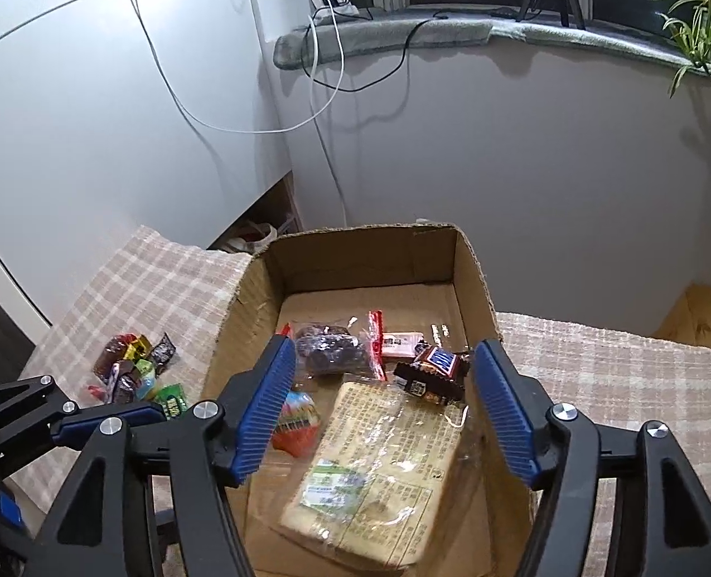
Of the two, the spot at pixel (205, 153) and the checked cloth located at (630, 366), the one nearest the camera is the checked cloth located at (630, 366).
Out of the red-edged wrapper located at (375, 343) and the cardboard box located at (363, 260), closest to the camera is the red-edged wrapper.
The camera sees the spot at pixel (473, 30) at a depth of 39.0 centimeters.
When the spot at pixel (509, 5) and the dark chocolate bar located at (432, 368) are compared by distance to the camera, the closer is the dark chocolate bar located at (432, 368).
When the spot at pixel (578, 49) and the spot at pixel (436, 447) are compared by distance to the camera, the closer is the spot at pixel (436, 447).
The distance from the camera to the spot at pixel (570, 165) exceeds that to the spot at pixel (301, 302) by 16.7 centimeters.
